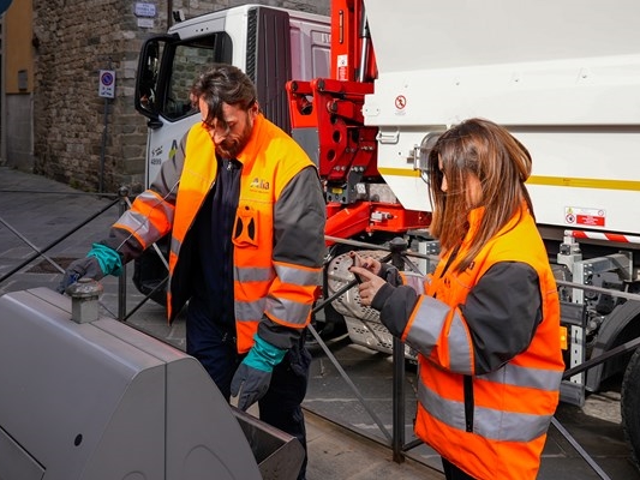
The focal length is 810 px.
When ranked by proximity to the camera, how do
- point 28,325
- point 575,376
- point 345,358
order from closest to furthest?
point 28,325 → point 575,376 → point 345,358

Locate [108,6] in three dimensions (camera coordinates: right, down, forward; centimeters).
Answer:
(-365, -403, 1392)

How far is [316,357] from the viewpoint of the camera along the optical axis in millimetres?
5650

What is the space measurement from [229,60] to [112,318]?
4.35m

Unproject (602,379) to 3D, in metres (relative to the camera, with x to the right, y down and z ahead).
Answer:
(1.26, 0.63, 3.67)

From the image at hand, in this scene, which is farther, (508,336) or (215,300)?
(215,300)

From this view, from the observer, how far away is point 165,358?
1.63 metres

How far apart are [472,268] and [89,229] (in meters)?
9.48

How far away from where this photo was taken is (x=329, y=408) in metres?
4.66

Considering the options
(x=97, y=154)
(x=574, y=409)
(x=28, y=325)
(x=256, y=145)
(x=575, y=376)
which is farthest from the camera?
(x=97, y=154)

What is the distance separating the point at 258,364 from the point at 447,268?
727 mm

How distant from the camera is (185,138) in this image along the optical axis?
2940mm

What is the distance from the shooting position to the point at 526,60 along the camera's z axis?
12.8 feet

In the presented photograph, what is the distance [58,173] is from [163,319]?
10.6m

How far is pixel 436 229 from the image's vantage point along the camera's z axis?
221 centimetres

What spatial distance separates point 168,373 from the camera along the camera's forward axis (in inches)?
63.1

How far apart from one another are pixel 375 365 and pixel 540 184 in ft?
6.80

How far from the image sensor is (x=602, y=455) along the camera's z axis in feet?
13.2

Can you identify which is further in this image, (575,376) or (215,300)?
(575,376)

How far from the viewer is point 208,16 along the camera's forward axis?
20.3 feet

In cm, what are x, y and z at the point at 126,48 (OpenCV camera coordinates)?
(-327, -324, 1364)

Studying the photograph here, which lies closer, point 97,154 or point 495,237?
point 495,237

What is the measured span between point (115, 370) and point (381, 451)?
8.31 ft
